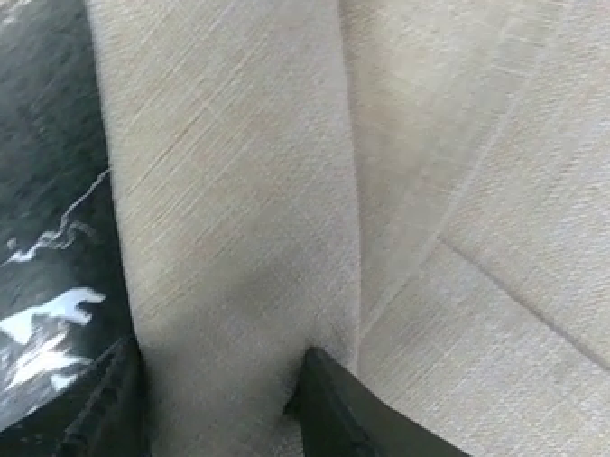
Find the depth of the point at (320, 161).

136 millimeters

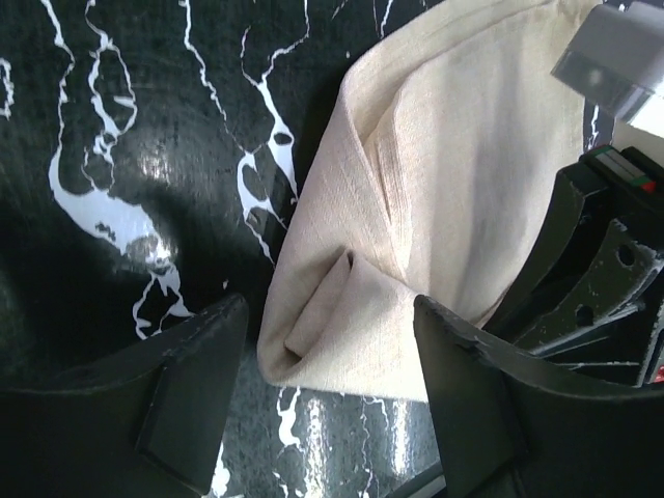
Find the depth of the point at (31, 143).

107 millimeters

